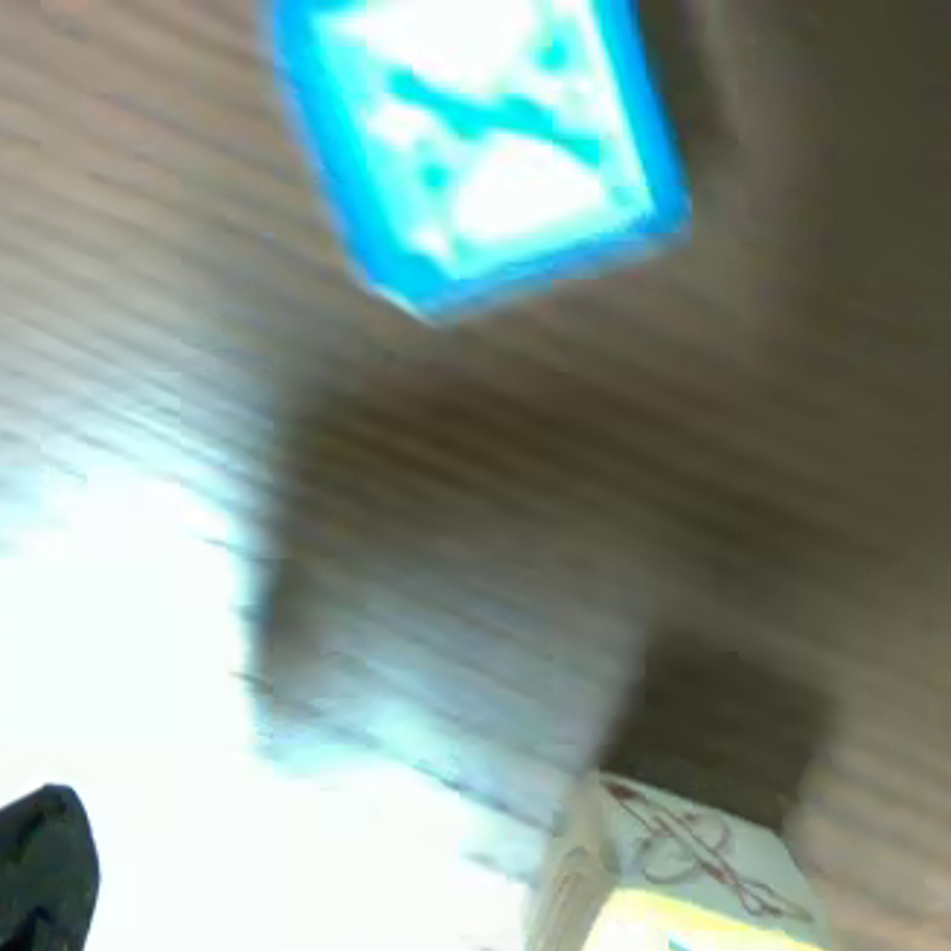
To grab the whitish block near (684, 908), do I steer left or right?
right
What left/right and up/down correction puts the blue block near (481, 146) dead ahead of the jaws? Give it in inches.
0.2 left and 2.6 up
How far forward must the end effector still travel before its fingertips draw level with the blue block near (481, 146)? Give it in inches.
0.8
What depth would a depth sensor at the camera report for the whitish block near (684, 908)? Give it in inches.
4.0
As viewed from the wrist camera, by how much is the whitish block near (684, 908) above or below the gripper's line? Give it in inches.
0.4 down
